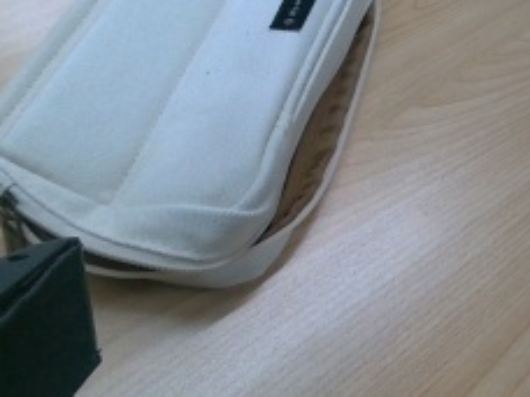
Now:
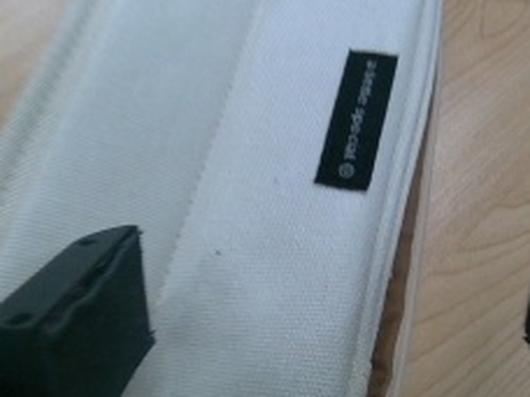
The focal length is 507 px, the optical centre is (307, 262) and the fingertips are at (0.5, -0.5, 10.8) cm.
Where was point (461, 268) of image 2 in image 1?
[383, 137]
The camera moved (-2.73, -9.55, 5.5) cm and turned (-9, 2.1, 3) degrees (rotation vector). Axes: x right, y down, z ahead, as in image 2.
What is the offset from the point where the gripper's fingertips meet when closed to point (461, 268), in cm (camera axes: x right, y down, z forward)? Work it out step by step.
Match in image 1: (383, 137)
Lens distortion: small
Without the rotation = (383, 137) rotated by (9, -2.1, -3) degrees = (359, 46)
Parallax in y = 46 - 268 = -222 px
Pixels from centre = 46 - 262 = -216 px
Depth = (focal length * move down - pixels from centre * move ahead) / parallax = (507 * (-9.55) - (-216) * 5.5) / (-222) = (-4841.85 - (-1188)) / (-222) = -3653.85 / (-222) = 16.5 cm
Right of the camera = (x - centre x) * depth / focal length = (461 - 307) * 16.5 / 507 = 5.0 cm
Down from the camera = (y - centre y) * depth / focal length = (268 - 262) * 16.5 / 507 = 0.2 cm
Offset = (right, down, depth) - fingertips = (5.0, 0.2, 16.5) - (0.5, -0.5, 10.8) = (4.5, 0.7, 5.7) cm
Between the fingers? no
